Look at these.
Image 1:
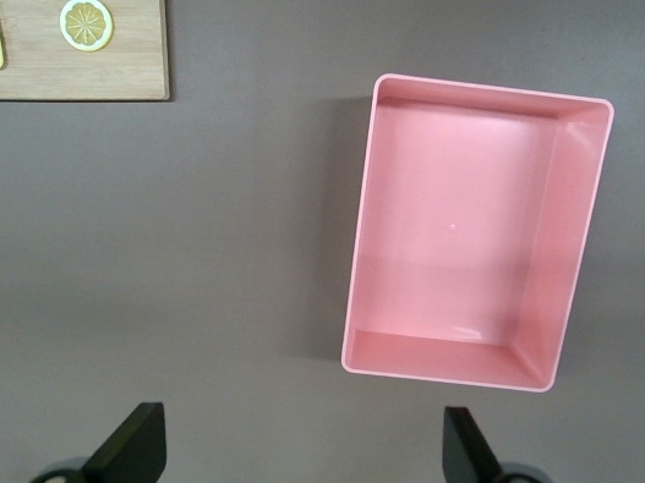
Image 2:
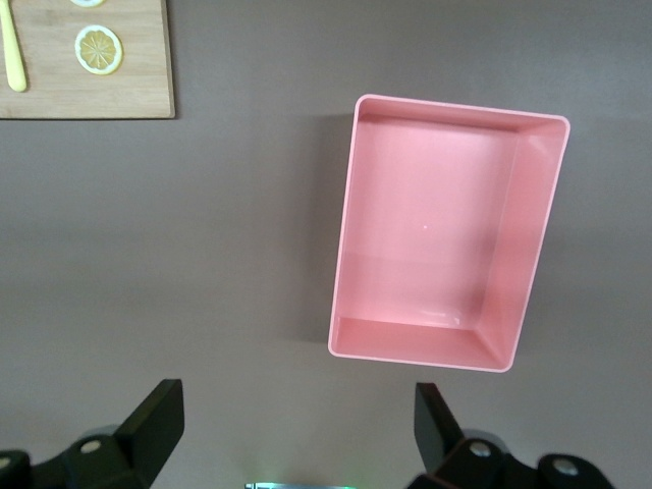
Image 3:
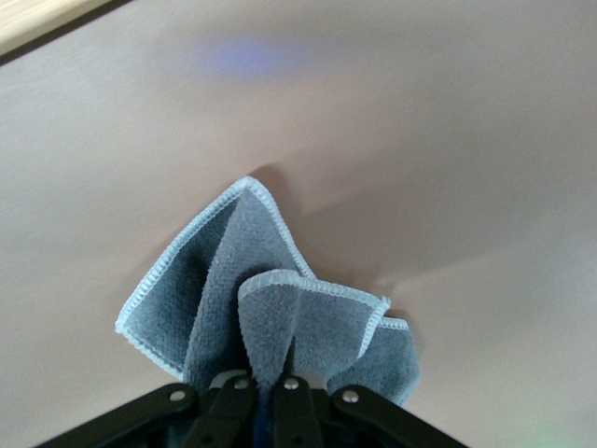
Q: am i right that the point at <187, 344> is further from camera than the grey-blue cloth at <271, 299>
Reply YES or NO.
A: YES.
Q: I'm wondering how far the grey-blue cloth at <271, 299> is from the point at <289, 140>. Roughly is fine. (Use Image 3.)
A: It's about 74 millimeters.
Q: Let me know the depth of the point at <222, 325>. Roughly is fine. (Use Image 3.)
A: Roughly 141 millimeters.
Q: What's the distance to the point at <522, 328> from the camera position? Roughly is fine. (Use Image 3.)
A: The point at <522, 328> sits about 242 millimeters away.
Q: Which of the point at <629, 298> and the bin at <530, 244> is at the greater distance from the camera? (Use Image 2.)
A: The point at <629, 298>, it's more distant.
